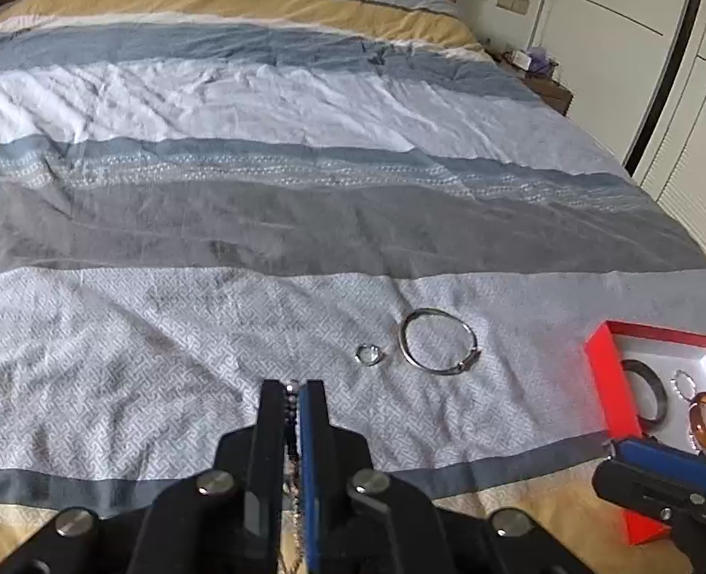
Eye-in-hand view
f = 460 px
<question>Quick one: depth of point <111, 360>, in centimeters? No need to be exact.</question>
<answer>The depth is 28 centimeters.</answer>
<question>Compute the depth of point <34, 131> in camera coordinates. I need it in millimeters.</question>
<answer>466 millimeters or so.</answer>
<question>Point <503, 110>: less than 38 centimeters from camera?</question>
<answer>no</answer>
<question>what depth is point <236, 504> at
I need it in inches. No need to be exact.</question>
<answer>The depth is 3 inches.</answer>
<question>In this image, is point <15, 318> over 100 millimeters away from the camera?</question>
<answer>yes</answer>
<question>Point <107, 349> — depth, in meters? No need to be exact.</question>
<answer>0.28 meters or so.</answer>
